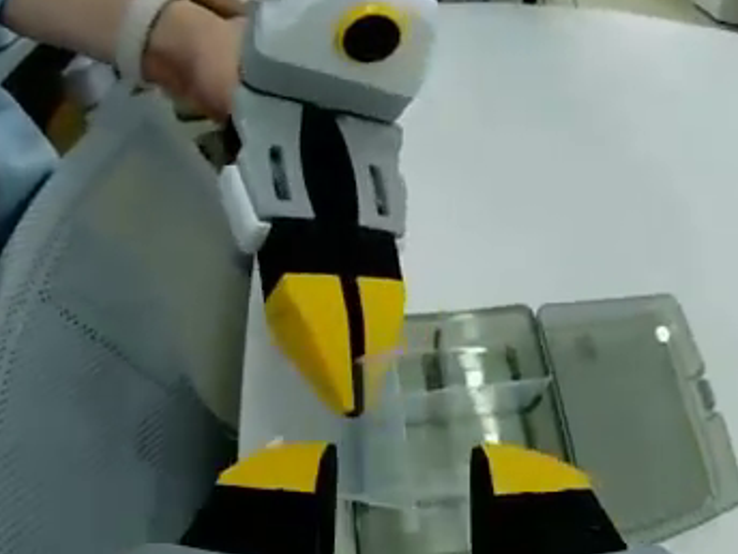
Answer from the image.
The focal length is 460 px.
Distance from camera to the spot at (121, 411): does it exceed 40 cm? Return a boolean.
=> false
Is it more than 50 cm from the camera to the spot at (597, 421)? Return a boolean.
=> false
Where in the image do you see a divider, and how far from the camera (in cm)?
=> (387, 417), 13.4 cm
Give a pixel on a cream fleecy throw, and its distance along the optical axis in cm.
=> I can't tell, because I don't see any cream fleecy throw.
